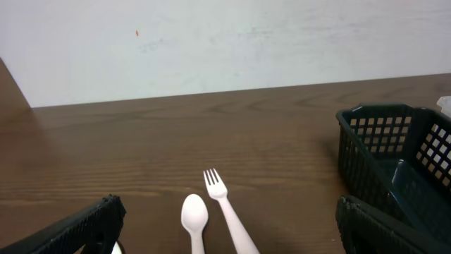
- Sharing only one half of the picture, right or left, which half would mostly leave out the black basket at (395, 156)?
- left
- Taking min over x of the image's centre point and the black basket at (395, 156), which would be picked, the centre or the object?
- the centre
